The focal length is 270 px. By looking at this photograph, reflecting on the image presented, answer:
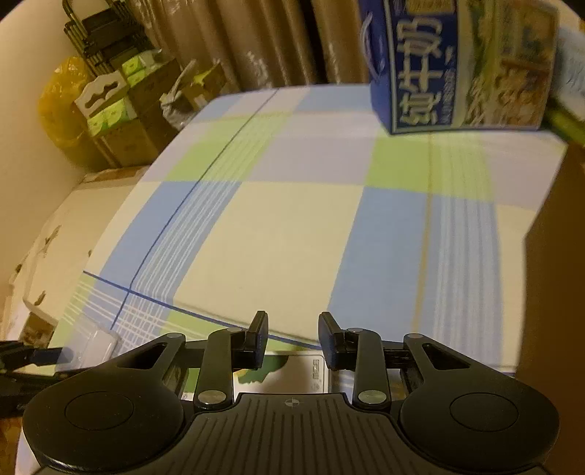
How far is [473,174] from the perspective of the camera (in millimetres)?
253

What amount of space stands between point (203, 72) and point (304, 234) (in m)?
0.965

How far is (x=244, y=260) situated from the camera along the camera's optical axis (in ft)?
0.844

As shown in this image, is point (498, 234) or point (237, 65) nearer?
point (498, 234)

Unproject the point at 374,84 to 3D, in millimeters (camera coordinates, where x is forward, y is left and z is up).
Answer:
(309, -112, 228)

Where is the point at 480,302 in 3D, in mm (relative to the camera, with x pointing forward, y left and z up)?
(180, -151, -40)

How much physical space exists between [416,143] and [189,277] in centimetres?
31.1

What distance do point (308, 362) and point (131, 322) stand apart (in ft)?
0.642

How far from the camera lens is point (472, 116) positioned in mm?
278

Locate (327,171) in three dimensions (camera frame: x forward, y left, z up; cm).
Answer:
(30.3, -4.1, 9.3)

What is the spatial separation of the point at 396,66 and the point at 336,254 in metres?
0.224

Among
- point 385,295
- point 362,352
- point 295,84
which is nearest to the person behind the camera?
point 362,352

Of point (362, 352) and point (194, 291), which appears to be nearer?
point (362, 352)

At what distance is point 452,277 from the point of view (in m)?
0.199

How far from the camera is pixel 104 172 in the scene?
114.7 cm

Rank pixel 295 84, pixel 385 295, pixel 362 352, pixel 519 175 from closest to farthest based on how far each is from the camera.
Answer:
pixel 362 352
pixel 385 295
pixel 519 175
pixel 295 84

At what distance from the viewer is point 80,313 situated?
269 millimetres

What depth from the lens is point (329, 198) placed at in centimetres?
27.8

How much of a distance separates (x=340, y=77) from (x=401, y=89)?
44.96 inches

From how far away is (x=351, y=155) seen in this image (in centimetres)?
31.0

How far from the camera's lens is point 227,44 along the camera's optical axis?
1182 mm

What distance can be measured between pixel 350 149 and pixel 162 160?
1.036 feet

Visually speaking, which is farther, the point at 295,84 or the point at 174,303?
the point at 295,84
